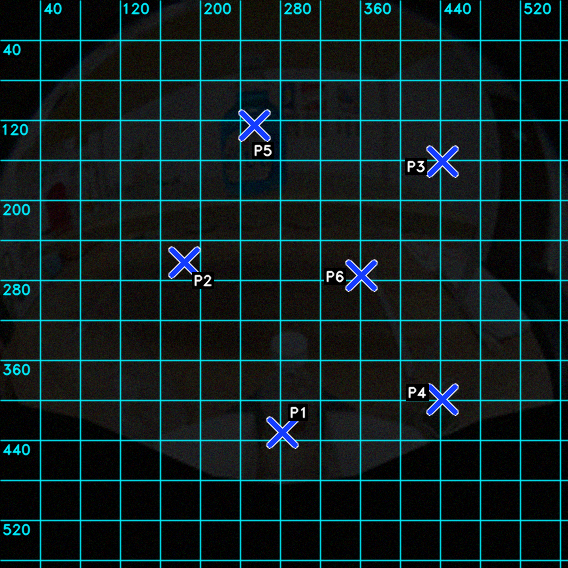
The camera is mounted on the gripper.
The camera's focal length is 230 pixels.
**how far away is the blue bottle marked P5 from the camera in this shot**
approximately 9.3 centimeters

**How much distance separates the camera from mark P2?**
approximately 40.4 centimeters

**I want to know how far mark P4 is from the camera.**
approximately 10.9 centimeters

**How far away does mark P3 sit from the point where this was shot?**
approximately 142.6 centimeters

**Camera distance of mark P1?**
approximately 10.7 centimeters

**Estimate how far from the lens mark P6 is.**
approximately 34.7 centimeters

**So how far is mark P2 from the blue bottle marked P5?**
approximately 36.3 centimeters

